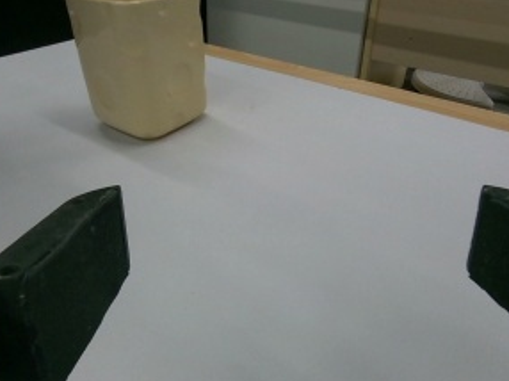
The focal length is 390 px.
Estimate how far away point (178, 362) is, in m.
0.165
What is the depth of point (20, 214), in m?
0.244
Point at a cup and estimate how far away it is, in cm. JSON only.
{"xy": [136, 16], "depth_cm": 26.4}
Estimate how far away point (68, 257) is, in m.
0.069
